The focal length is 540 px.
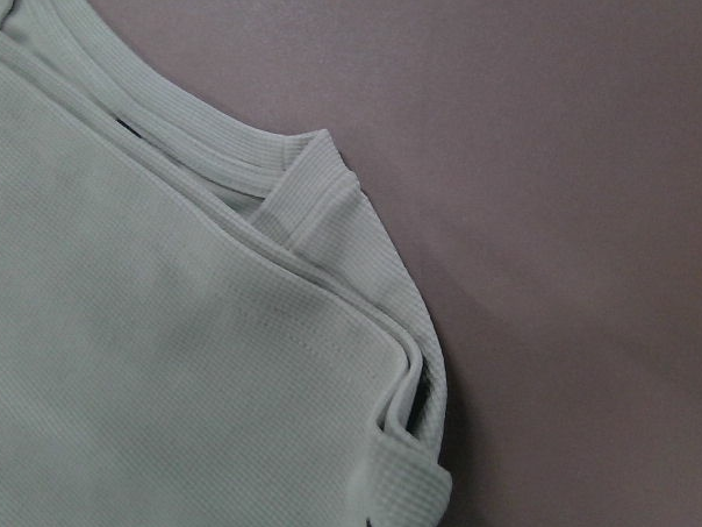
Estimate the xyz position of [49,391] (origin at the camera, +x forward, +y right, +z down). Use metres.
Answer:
(0.227, -0.127, 0.054)

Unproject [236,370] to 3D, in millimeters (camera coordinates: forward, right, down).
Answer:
(210, -44, 42)

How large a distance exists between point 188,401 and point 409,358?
0.090m

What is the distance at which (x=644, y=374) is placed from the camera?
179mm

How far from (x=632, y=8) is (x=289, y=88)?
0.130 m

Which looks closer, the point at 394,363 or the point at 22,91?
the point at 394,363

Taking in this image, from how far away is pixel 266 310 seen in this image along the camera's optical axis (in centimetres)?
20.8

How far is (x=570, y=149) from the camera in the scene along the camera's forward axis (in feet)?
0.623

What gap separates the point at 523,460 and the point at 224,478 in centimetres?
11.1

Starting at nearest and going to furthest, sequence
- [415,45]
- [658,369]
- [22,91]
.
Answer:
[658,369] → [415,45] → [22,91]

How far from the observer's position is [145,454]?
0.215m

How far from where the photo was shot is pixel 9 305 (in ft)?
0.772

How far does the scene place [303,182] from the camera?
0.208m

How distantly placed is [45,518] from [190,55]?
0.661 ft

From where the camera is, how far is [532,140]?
0.193 m

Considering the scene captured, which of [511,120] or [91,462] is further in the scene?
[91,462]

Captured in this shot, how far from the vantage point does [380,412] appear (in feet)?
0.566

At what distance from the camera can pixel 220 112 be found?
0.220 metres

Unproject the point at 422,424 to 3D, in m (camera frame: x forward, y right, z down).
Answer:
(0.182, 0.024, 0.054)

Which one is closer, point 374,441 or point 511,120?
point 374,441

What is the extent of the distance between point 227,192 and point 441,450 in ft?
0.421

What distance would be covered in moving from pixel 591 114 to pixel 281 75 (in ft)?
0.389

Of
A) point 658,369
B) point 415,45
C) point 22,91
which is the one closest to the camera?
point 658,369
